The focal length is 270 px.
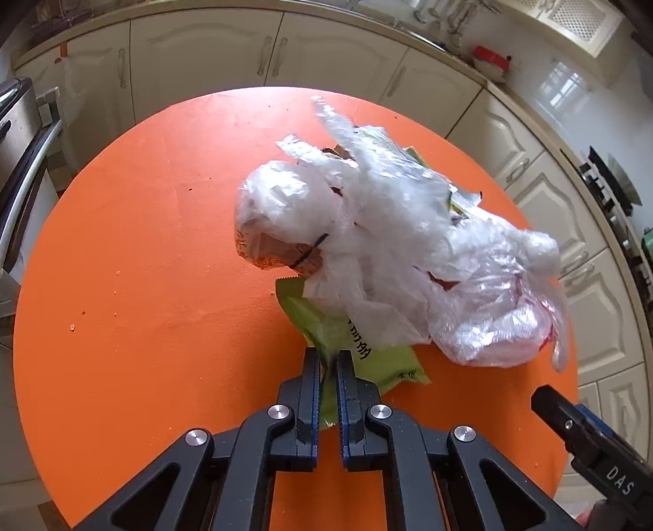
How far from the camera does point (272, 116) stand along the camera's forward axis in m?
0.277

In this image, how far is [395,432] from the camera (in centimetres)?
6.3

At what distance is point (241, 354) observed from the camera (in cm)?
15.4

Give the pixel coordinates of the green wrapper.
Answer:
(368, 355)

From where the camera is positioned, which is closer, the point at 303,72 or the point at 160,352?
the point at 160,352

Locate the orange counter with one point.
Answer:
(150, 268)

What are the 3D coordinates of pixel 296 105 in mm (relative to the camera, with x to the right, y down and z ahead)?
(-36, -194, 301)

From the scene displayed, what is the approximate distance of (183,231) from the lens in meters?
0.184

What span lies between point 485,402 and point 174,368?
216mm

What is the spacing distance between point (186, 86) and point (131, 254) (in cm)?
84.5

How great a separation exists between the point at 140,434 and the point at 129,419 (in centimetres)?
1.1

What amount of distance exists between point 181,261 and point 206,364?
0.236 feet

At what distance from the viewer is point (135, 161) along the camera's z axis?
201 mm

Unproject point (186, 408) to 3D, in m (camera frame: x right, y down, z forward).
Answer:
(-0.078, 0.078, 0.127)

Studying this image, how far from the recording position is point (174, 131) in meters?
0.231

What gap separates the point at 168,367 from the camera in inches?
5.37

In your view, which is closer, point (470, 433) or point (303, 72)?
point (470, 433)

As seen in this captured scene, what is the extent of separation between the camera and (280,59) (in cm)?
70.7

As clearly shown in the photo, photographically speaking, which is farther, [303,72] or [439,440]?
[303,72]
